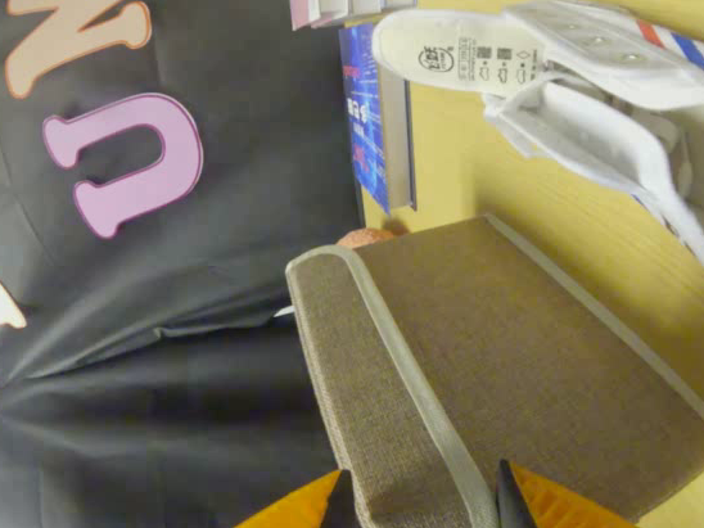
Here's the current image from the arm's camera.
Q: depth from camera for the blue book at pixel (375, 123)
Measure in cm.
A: 48.6
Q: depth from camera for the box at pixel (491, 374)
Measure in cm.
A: 18.7
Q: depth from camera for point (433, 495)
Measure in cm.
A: 13.1
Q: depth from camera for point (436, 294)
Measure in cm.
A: 24.4
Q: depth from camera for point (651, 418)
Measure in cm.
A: 15.0
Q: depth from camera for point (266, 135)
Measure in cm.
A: 82.4
